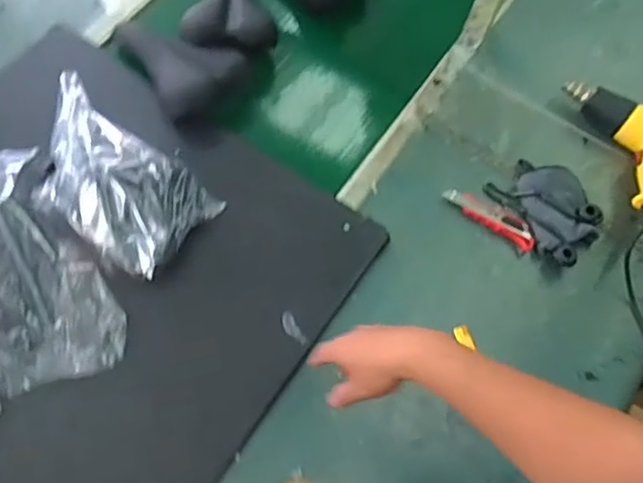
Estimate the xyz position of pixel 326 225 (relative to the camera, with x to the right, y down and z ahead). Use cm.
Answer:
(0.8, -2.4, 95.3)

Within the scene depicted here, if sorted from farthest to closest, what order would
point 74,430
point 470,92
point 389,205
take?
point 470,92, point 389,205, point 74,430

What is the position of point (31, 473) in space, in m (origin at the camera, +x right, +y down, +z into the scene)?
(-0.377, 0.301, 0.803)

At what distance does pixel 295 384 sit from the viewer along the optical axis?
88.0cm

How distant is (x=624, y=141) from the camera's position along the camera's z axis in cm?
106.7

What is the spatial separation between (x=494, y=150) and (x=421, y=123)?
0.137 meters

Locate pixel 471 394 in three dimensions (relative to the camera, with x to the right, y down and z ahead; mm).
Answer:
(137, 140, 566)

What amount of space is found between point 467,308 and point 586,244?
0.245 meters

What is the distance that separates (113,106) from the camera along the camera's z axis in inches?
43.04

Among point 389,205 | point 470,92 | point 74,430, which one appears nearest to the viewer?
point 74,430

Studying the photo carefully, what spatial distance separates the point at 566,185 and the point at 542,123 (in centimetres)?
15.1

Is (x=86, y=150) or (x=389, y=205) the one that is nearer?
(x=86, y=150)

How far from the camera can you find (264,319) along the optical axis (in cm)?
89.4

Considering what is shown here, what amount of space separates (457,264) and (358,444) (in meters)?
0.315

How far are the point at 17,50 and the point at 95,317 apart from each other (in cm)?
55.7

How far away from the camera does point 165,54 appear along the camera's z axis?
3.375 feet

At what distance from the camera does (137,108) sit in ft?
3.574

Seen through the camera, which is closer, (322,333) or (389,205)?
(322,333)

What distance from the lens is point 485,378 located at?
559 millimetres

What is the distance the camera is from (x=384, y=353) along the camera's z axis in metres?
0.611

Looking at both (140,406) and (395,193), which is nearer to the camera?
(140,406)

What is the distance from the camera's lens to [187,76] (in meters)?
1.000

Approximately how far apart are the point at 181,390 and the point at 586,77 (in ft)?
3.096
